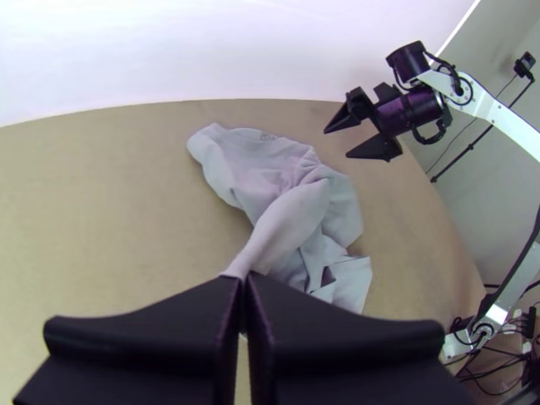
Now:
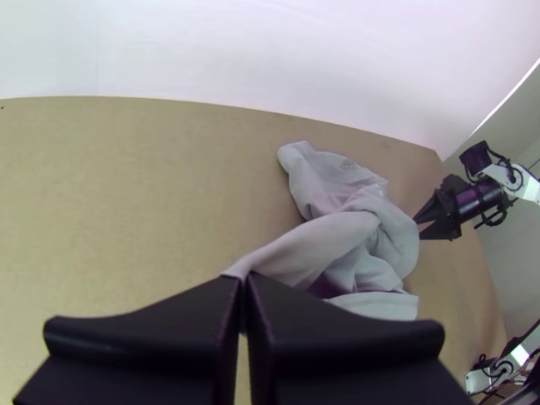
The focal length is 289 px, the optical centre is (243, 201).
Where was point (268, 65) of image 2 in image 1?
[163, 54]
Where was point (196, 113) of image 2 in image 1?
[99, 120]
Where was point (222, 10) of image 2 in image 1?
[100, 12]
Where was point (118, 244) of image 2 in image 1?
[36, 271]
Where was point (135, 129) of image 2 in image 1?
[40, 152]
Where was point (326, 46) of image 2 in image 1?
[221, 20]
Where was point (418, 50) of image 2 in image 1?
[330, 4]
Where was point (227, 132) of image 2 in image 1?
[130, 133]
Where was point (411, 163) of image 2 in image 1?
hidden
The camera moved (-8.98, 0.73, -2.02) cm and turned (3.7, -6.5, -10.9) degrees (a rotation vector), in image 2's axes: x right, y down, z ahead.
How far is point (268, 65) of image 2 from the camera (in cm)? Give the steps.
In image 1: (163, 54)
Lens distortion: too large to triangulate
Estimated depth ≈ 50.9 cm
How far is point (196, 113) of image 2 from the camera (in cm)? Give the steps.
In image 1: (99, 120)
Lens distortion: too large to triangulate
Estimated depth ≈ 51.2 cm
